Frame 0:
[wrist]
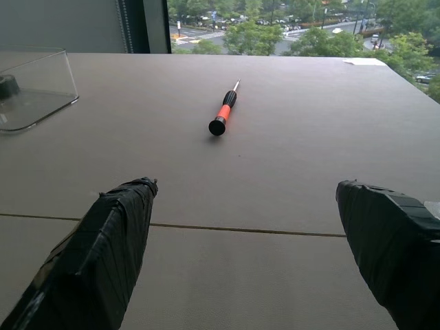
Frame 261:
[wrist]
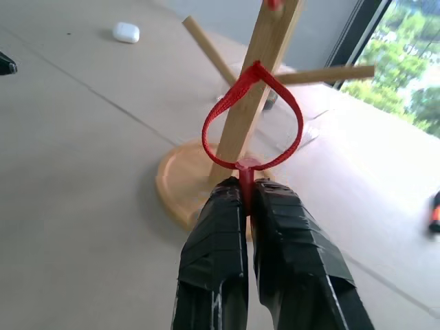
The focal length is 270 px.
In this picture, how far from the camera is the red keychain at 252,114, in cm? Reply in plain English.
The red keychain at 252,114 sits 21.6cm from the camera.
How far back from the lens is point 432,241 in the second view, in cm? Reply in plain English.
Measured from the camera, point 432,241 in the second view is 30.4cm away.
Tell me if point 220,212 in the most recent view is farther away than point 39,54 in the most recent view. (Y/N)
N
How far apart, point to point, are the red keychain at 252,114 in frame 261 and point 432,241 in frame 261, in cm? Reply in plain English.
The Euclidean distance from the red keychain at 252,114 in frame 261 to point 432,241 in frame 261 measures 26.6cm.
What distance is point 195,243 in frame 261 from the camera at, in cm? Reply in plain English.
Looking through the camera, point 195,243 in frame 261 is about 6.5cm away.
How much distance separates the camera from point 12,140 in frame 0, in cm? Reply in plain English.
Relative to the camera, point 12,140 in frame 0 sits at a depth of 28.2cm.
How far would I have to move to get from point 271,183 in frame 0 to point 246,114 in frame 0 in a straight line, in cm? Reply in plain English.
The distance separating point 271,183 in frame 0 and point 246,114 in frame 0 is roughly 12.5cm.
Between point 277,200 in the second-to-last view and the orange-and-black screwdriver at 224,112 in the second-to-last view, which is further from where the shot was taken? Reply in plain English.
Out of the orange-and-black screwdriver at 224,112 in the second-to-last view and point 277,200 in the second-to-last view, the one further from the camera is the orange-and-black screwdriver at 224,112 in the second-to-last view.
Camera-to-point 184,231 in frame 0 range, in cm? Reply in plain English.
The camera is separated from point 184,231 in frame 0 by 18.0cm.
